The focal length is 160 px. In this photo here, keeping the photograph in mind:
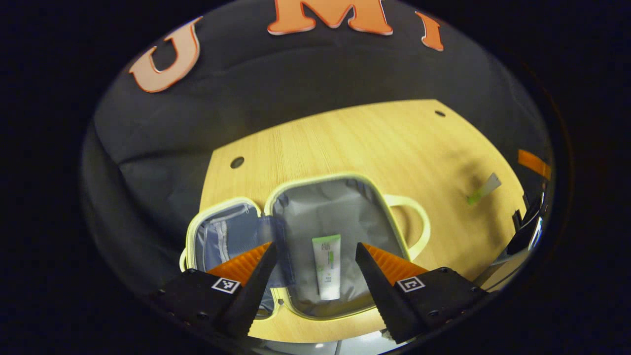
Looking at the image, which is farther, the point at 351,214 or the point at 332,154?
the point at 332,154

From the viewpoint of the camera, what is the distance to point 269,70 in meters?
0.341

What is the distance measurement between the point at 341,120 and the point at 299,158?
0.805 feet

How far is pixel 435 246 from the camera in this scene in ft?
0.781

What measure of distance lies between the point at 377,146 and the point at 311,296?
1.554 feet

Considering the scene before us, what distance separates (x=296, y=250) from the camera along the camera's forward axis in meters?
0.290

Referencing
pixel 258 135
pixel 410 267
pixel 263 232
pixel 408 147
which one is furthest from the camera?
pixel 258 135

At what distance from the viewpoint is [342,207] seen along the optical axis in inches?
13.22

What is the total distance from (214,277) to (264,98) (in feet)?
1.782

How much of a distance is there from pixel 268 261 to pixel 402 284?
109 mm

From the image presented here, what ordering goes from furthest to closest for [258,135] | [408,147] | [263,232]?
[258,135] > [408,147] > [263,232]

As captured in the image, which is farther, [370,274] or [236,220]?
[236,220]

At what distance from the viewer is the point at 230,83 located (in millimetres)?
336

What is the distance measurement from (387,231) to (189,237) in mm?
463

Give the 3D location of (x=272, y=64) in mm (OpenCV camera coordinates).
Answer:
(-119, -377, 323)

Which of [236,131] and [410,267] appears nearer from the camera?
[410,267]

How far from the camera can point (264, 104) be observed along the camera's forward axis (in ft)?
1.529

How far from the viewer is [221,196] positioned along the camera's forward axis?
17.65 inches

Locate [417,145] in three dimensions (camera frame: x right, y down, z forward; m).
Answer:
(0.335, -0.129, 0.422)

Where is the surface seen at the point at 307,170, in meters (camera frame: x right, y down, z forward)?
(-0.020, -0.033, 0.442)

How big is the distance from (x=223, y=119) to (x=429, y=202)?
0.699 m

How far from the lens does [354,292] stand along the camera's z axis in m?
0.210

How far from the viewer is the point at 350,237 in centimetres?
29.2
